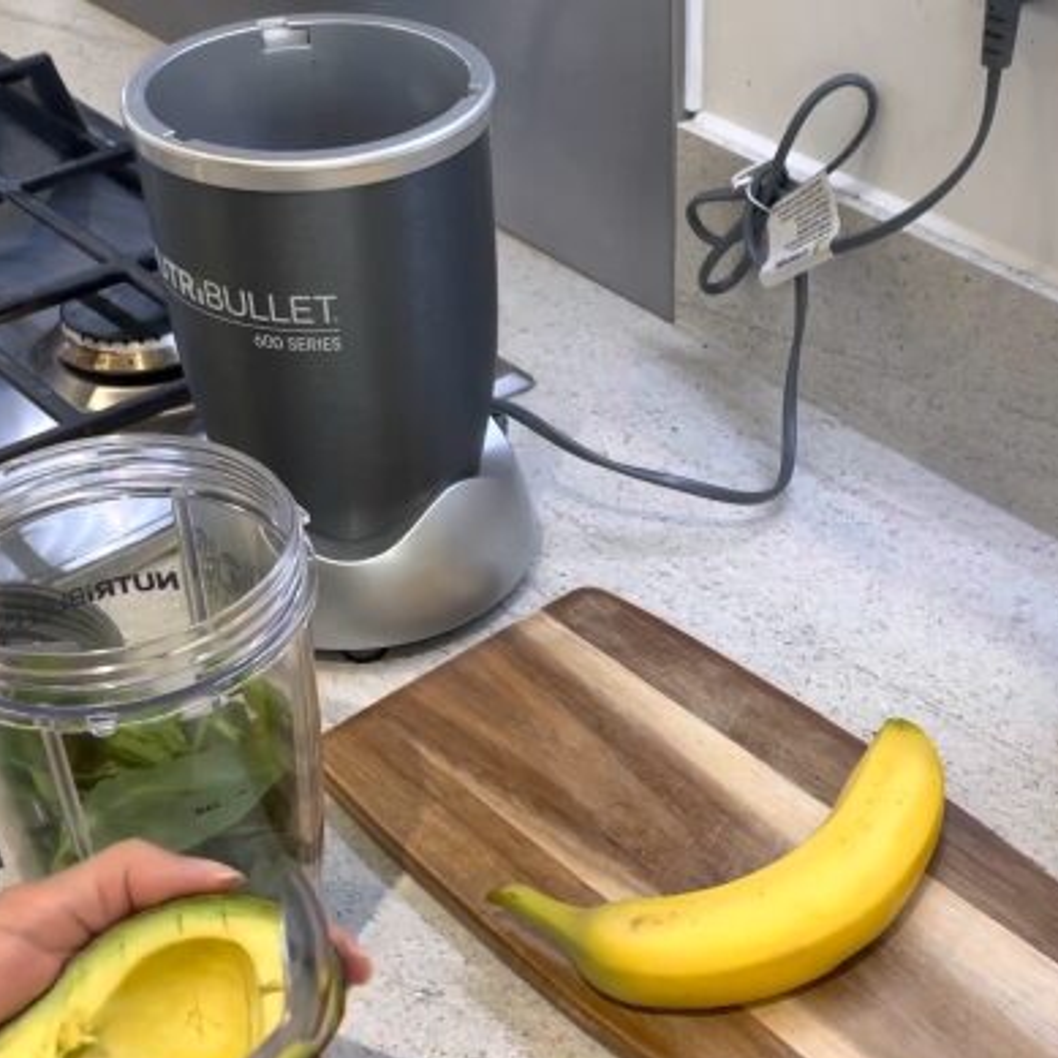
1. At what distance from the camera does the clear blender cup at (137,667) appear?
0.775 m.
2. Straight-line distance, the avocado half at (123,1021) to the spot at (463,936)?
0.149 m.
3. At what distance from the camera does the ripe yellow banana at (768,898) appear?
0.816 m.
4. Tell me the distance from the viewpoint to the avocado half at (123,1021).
0.732 m.
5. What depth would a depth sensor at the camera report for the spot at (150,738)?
0.796 m.
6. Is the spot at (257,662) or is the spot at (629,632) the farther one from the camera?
The spot at (629,632).
